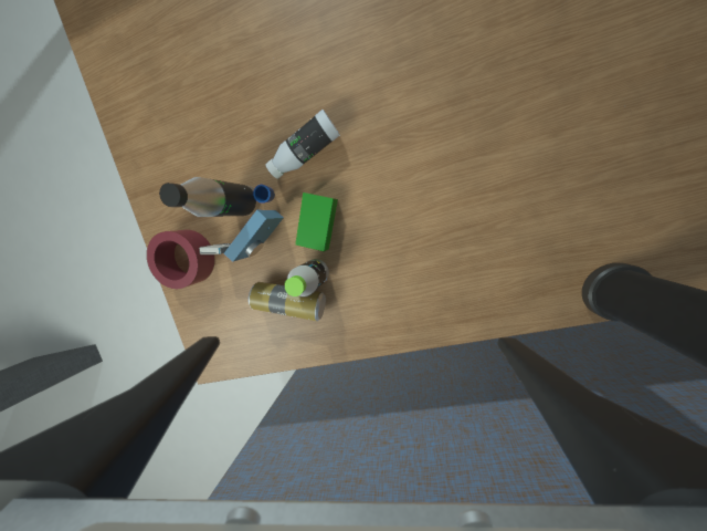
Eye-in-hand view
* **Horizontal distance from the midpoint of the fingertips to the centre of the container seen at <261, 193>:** 25 cm
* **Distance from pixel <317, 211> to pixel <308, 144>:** 11 cm
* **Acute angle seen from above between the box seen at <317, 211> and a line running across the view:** 79 degrees
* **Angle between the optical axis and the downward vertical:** 15 degrees
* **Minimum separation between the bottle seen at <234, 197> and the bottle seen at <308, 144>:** 5 cm
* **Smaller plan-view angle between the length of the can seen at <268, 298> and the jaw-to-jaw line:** 7 degrees
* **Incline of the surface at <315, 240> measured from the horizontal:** 0 degrees
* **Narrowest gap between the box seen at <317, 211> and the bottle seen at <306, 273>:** 2 cm
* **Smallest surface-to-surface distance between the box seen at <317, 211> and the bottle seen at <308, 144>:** 4 cm
